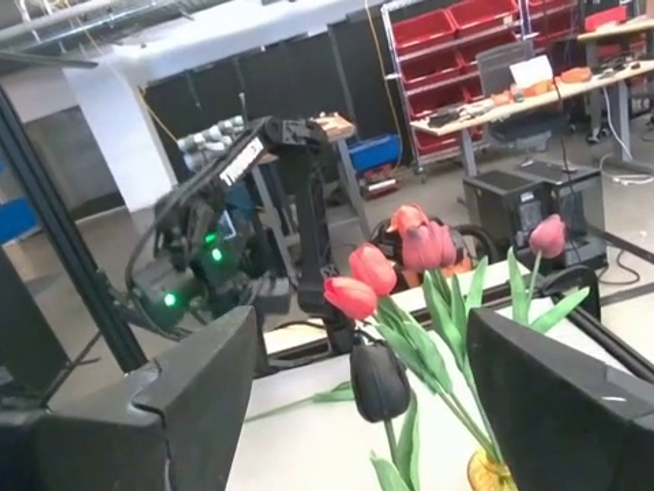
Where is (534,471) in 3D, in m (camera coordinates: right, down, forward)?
(0.037, 0.041, 0.078)

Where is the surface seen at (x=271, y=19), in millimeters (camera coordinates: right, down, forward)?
(-540, -2203, 4270)

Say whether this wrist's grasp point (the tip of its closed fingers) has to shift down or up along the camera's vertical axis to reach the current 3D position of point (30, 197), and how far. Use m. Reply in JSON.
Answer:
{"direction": "up", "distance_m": 0.090}

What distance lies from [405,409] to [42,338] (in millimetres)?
3178

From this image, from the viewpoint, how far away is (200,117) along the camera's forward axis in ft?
14.24

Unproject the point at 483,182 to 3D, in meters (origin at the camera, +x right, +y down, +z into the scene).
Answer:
(0.879, -0.358, 2.482)

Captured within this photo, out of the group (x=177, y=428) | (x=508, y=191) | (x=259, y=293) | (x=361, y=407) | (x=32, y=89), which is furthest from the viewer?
(x=32, y=89)

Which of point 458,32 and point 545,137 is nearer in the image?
point 545,137

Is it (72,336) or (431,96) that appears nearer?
(72,336)

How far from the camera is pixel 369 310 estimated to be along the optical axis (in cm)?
36.7

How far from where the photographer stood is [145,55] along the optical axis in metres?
4.37

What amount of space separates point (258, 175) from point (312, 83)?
1.74 metres

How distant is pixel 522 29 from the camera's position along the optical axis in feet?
12.69

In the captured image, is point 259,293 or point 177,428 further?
point 259,293

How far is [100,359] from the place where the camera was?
2.93 metres

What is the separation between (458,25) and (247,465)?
13.803ft

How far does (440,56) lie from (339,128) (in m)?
1.89

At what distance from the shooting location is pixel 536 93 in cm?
311.9

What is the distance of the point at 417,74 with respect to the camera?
4031 millimetres

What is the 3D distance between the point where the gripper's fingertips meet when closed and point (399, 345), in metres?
0.28

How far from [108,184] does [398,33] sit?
10.913 feet

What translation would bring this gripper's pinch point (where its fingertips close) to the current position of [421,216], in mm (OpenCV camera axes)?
(83, -48, 323)

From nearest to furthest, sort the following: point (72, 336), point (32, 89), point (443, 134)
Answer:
point (443, 134), point (72, 336), point (32, 89)

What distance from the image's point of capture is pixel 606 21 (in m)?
3.69

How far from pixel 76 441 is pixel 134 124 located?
5069mm

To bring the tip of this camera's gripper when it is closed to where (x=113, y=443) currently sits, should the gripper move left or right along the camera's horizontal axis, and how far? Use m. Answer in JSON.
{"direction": "left", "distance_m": 0.032}

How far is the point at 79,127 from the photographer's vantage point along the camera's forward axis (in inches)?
177.09
